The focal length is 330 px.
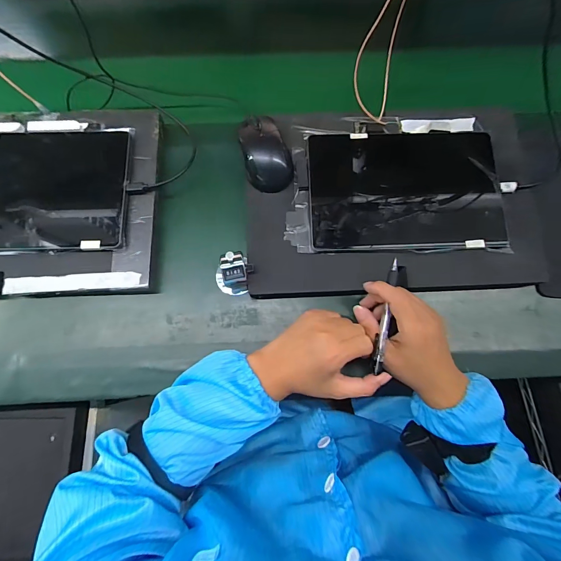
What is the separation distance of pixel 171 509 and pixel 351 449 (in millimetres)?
225

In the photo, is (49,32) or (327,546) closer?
(327,546)

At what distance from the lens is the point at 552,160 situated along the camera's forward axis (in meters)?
0.469

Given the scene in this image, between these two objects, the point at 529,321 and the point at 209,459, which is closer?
the point at 209,459

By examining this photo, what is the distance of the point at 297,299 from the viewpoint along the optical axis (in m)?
0.434

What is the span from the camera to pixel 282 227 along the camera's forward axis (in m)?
0.435

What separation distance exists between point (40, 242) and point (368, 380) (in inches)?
17.35

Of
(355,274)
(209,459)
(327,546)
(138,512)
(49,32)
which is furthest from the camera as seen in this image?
(49,32)

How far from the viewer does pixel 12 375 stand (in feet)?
1.339

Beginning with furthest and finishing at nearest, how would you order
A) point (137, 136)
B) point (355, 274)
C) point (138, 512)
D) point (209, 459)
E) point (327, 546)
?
point (137, 136) → point (355, 274) → point (209, 459) → point (138, 512) → point (327, 546)

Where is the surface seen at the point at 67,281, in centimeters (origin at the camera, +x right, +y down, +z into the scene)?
(-26.9, 0.1, 41.3)

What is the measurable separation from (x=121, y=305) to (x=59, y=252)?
0.103 meters

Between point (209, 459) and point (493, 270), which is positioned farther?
point (493, 270)

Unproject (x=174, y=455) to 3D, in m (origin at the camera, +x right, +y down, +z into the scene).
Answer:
(-0.112, 0.186, 0.347)

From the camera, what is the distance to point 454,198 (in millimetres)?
756

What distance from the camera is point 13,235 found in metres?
0.411

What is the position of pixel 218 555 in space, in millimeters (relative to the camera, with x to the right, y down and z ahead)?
(-48, 210, 250)

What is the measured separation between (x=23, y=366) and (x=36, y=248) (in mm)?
149

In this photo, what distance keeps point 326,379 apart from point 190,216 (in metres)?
0.296

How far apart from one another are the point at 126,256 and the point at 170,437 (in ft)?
0.747

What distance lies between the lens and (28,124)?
0.442m

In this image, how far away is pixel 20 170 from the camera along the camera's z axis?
1.402 feet

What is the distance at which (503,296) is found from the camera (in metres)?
0.439
